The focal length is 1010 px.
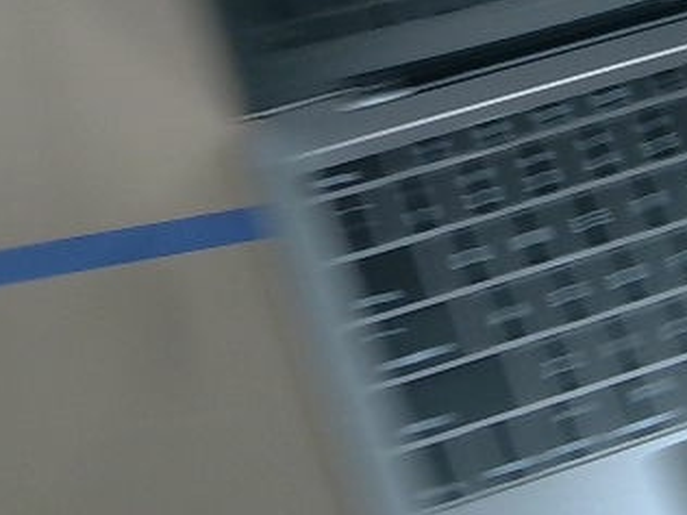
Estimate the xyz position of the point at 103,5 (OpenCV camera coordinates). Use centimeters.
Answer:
(-7.0, -7.3, 29.4)

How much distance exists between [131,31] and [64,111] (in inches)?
1.19

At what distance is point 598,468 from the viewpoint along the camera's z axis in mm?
289

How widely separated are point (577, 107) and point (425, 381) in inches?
3.60

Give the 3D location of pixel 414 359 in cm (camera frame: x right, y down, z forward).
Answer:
(2.0, 2.9, 28.7)

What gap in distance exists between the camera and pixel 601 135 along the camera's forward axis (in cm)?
29.2

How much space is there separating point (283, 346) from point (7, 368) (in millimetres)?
77

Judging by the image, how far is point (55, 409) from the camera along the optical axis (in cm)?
29.0

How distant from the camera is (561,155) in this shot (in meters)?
0.291

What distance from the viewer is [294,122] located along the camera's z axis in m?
0.289

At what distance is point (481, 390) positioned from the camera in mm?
288

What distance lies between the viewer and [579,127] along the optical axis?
292 mm

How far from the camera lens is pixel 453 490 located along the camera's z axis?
0.287 m

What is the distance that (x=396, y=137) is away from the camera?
28.9cm

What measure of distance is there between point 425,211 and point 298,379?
0.059 meters

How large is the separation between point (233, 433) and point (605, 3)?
0.166 m

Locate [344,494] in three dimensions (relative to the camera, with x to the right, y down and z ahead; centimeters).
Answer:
(0.1, 6.6, 28.6)

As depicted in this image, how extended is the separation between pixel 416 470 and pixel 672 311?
0.286 ft
